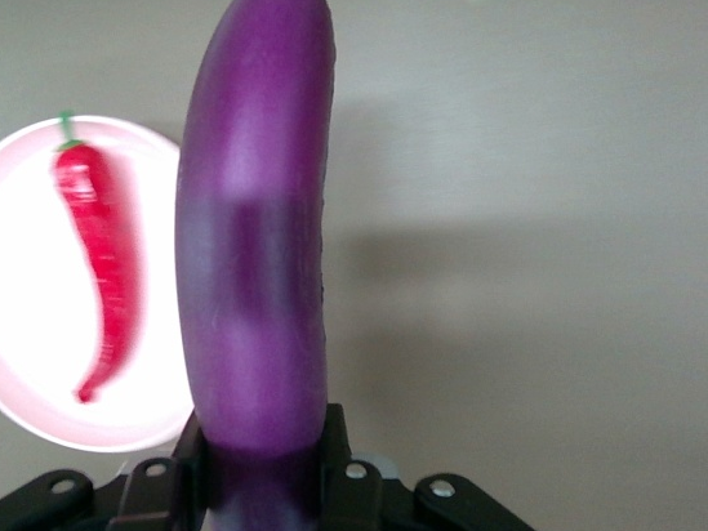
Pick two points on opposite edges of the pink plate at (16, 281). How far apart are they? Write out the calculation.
Real size ≈ 19.4 cm
Edges: (53, 120), (70, 446)
Size in pixels = √((70 − 53)² + (446 − 120)²) = 326 px
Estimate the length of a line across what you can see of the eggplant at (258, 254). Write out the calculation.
Real size ≈ 3.1 cm
Edges: (176, 253), (320, 256)
Size in pixels = √((320 − 176)² + (256 − 253)²) = 144 px
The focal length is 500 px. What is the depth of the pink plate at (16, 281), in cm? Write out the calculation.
Depth = focal length × real size / size in pixels = 500 × 19.4 / 326 = 29.8 cm
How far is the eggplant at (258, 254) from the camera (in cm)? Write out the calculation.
Depth = focal length × real size / size in pixels = 500 × 3.1 / 144 = 10.8 cm
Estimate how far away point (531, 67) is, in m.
0.259
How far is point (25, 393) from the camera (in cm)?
31.4
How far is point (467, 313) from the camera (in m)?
0.277
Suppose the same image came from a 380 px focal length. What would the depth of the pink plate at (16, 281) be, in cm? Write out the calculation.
Depth = focal length × real size / size in pixels = 380 × 19.4 / 326 = 22.6 cm
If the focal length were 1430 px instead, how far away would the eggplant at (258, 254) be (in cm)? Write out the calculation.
Depth = focal length × real size / size in pixels = 1430 × 3.1 / 144 = 30.8 cm
